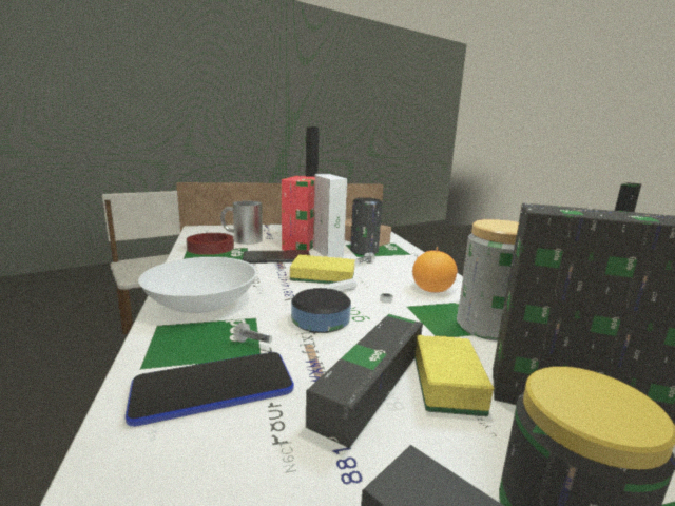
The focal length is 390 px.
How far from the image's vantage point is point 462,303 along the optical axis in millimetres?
541

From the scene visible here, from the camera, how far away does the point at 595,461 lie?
217 millimetres

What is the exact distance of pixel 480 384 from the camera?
370 millimetres

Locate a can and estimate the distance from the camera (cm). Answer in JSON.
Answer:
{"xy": [365, 226], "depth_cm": 85.0}

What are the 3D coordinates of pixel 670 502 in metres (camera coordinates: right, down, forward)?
(0.252, 0.189, 0.293)

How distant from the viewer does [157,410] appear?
355 mm

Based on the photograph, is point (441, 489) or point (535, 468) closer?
point (441, 489)

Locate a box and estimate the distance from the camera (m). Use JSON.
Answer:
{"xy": [329, 215], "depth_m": 0.803}

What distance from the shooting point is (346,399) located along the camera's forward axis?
33.0 centimetres

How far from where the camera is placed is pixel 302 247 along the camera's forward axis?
87.3cm

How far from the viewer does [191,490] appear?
28.7cm

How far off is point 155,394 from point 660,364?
1.522ft

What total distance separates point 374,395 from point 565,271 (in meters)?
0.21

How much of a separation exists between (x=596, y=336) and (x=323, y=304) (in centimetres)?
31.1

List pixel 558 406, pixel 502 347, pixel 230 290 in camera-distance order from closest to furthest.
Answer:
pixel 558 406 < pixel 502 347 < pixel 230 290

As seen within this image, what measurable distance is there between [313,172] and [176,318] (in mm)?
1834

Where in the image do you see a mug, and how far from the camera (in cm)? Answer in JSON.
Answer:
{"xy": [245, 221], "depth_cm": 90.5}

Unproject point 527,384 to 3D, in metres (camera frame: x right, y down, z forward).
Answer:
(0.129, 0.089, 0.261)

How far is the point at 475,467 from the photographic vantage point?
1.041ft

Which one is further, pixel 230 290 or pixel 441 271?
pixel 441 271
